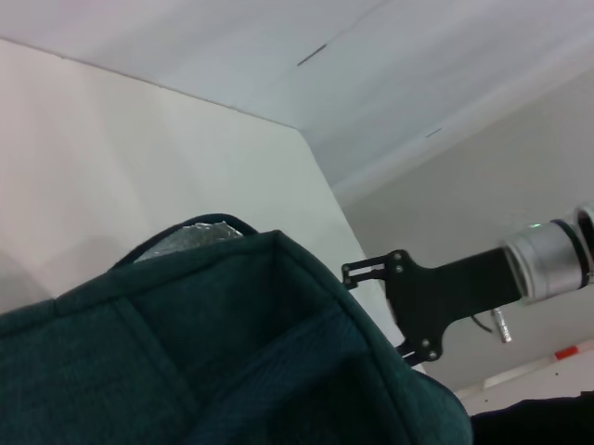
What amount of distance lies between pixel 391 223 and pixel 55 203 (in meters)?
1.32

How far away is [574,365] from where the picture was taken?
150.6 centimetres

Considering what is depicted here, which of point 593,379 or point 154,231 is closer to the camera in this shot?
point 154,231

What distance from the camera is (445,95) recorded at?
1071 millimetres

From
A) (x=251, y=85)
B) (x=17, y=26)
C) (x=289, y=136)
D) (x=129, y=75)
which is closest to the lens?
(x=17, y=26)

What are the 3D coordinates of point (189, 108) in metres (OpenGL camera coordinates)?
(-0.116, 0.134, -0.650)

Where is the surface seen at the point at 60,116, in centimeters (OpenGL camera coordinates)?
(-18.4, 8.7, -45.5)

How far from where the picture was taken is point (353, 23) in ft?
2.15

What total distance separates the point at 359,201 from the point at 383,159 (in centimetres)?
31.8

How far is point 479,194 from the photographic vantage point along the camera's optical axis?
5.083 ft

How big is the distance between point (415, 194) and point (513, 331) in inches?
18.26

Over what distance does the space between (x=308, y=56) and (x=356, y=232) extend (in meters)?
1.03

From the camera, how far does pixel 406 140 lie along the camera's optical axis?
4.194 feet

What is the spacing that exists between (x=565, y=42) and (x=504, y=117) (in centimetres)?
43.3

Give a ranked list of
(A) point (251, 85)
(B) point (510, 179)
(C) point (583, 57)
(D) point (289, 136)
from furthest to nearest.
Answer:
(B) point (510, 179) > (C) point (583, 57) > (D) point (289, 136) > (A) point (251, 85)

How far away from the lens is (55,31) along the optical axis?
456 millimetres

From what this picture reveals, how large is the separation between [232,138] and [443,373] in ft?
3.94

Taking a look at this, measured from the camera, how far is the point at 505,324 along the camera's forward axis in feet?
5.16

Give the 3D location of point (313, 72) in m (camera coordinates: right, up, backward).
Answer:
(0.029, 0.199, -0.739)

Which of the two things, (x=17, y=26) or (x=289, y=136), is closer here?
(x=17, y=26)

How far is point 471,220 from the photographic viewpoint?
1.56 m

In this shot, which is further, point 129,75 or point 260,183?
point 260,183

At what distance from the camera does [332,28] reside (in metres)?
0.64
